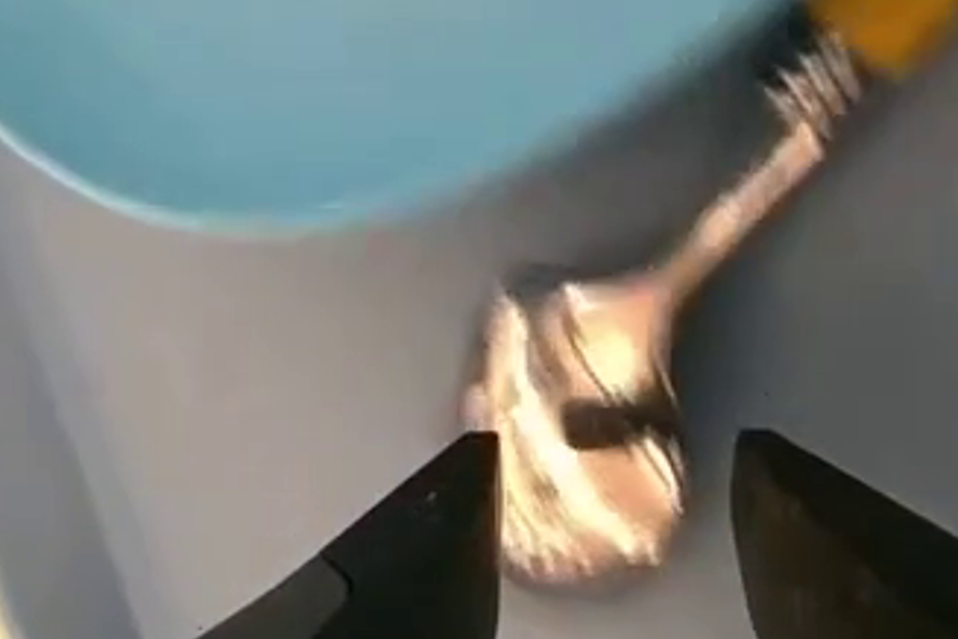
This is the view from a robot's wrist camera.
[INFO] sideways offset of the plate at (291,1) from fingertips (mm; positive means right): -51
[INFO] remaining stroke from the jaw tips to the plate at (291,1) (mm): 70
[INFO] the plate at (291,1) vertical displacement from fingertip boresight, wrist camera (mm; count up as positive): 52
